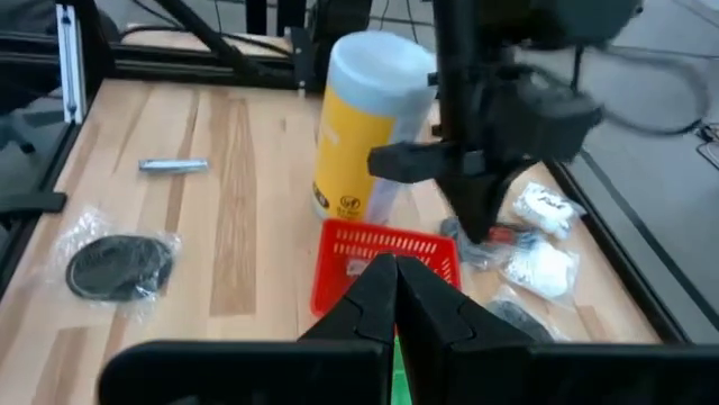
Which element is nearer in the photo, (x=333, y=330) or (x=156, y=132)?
(x=333, y=330)

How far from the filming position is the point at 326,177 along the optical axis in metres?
0.420

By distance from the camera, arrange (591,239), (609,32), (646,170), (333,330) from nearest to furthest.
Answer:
(333,330), (609,32), (591,239), (646,170)

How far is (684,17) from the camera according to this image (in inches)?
182.40

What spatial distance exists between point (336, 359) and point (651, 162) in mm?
3107

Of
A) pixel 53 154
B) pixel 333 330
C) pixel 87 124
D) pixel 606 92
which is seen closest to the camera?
pixel 333 330

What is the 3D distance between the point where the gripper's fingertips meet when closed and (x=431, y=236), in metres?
0.318

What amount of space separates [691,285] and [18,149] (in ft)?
9.822

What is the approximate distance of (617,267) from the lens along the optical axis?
513mm

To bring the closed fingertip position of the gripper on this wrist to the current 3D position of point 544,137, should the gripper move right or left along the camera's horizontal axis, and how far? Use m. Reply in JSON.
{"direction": "right", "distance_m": 0.106}

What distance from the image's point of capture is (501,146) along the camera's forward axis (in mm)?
258

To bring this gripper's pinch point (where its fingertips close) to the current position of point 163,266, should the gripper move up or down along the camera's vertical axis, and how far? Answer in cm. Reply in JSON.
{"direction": "down", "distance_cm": 4.8}

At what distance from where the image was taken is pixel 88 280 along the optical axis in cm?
36.3

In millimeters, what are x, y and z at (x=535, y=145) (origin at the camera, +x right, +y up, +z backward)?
(113, 38, -233)

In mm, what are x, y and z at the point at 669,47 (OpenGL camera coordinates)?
(3305, 1670, -3857)

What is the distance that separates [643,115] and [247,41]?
3265mm

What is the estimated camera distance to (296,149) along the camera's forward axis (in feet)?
1.801

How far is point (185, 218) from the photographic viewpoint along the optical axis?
0.436 m

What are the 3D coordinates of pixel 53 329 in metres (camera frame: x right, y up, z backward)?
(-0.284, -0.115, -0.335)

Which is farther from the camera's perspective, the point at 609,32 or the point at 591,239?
the point at 591,239

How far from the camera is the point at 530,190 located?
565 mm

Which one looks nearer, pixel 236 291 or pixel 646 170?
pixel 236 291

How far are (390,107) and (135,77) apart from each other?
476 millimetres

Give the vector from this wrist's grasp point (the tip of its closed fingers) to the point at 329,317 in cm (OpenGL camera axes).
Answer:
(-1.6, -0.2, 4.3)

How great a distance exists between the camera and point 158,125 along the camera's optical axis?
20.74 inches

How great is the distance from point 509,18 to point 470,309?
0.666 ft

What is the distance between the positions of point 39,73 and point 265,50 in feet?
1.155
